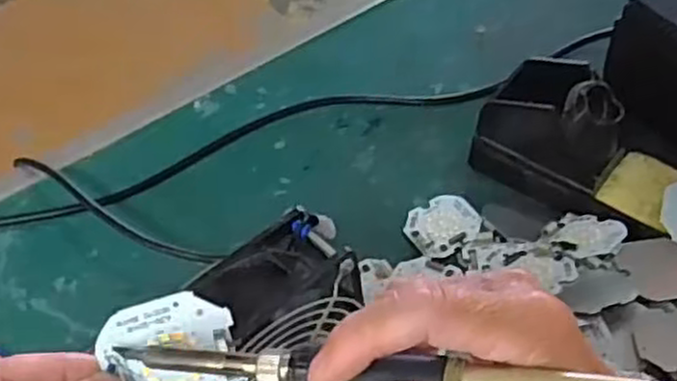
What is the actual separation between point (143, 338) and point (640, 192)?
33.7 cm

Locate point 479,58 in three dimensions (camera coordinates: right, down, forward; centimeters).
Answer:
(11.4, -10.3, 60.3)

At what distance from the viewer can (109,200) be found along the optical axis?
540mm

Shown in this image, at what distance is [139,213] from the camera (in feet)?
1.735

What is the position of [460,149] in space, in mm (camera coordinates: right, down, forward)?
(89, -28, 542)

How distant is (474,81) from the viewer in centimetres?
58.5

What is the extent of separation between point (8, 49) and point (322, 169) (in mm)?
1361

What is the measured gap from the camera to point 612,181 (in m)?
0.487

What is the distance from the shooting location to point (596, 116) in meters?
0.467

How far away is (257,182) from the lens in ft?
1.783

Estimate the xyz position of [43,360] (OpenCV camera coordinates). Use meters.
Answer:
(-0.098, 0.059, 0.271)

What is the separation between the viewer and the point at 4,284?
51.3cm

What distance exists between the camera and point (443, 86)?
584 mm

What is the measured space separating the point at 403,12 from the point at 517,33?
3.70 inches

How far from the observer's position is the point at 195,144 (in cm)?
57.1

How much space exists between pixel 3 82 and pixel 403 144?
50.76 inches

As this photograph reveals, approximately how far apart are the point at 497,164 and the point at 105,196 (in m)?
0.265
